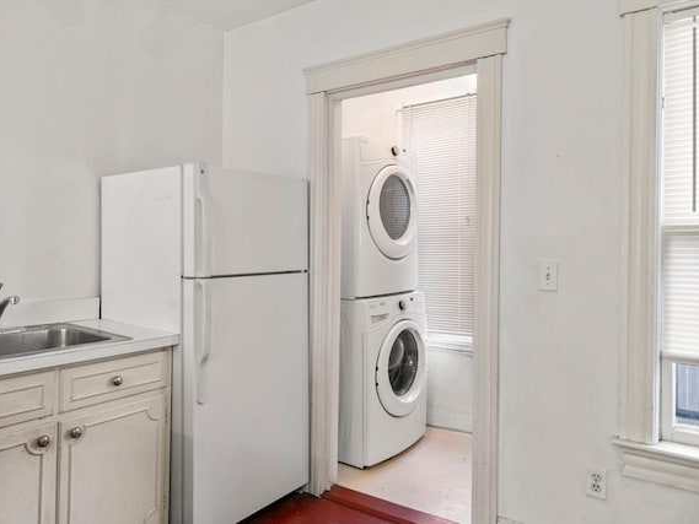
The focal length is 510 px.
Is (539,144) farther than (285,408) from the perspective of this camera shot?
No

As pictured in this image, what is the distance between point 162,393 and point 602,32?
2.21 metres

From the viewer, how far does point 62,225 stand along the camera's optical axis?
7.61 ft

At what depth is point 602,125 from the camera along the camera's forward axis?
189 cm

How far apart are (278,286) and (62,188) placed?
108cm

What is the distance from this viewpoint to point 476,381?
215 cm

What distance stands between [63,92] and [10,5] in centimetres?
38

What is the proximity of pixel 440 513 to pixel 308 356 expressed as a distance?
3.23 feet

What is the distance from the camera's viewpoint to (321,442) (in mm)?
2596

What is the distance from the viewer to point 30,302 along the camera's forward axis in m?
2.21

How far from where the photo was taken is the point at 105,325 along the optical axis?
226 centimetres

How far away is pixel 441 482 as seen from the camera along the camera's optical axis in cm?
276

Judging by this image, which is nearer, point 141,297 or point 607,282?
point 607,282

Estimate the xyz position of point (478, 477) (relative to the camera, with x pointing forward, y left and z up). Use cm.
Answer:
(214, -54, -91)

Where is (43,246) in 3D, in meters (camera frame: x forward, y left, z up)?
(2.26, 1.36, 0.07)

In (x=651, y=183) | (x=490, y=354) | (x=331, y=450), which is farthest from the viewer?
(x=331, y=450)

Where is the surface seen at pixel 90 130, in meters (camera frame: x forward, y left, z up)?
(2.42, 1.23, 0.63)

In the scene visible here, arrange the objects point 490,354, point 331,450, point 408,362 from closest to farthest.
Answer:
point 490,354
point 331,450
point 408,362

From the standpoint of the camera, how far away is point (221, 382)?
213 centimetres

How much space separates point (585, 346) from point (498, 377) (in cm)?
37

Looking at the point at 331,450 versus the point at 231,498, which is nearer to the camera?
the point at 231,498

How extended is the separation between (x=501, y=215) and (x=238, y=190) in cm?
112

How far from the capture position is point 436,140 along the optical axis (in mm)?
3671
